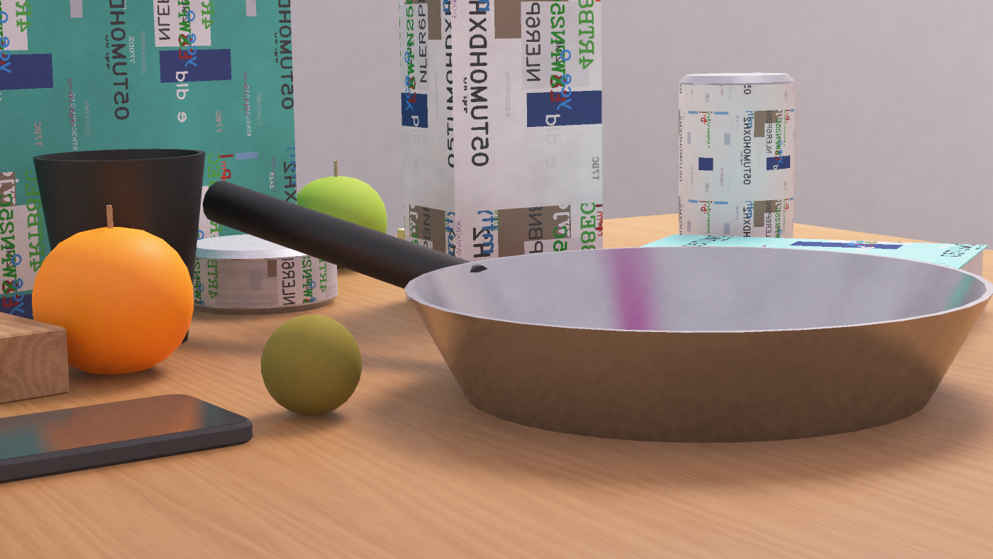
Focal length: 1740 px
is the can located at <736, 155> nearer to camera compared to the ball located at <311, 364>
=> No
is the surface at <120, 314> nearer to camera compared to the surface at <203, 297>
=> Yes
is the surface at <98, 141> nearer to camera compared to the pan located at <661, 296>
=> No
is the surface at <238, 313> nearer to camera compared to the surface at <395, 140>
=> Yes
is the surface at <666, 95> nearer to camera compared to the surface at <91, 2>
=> No
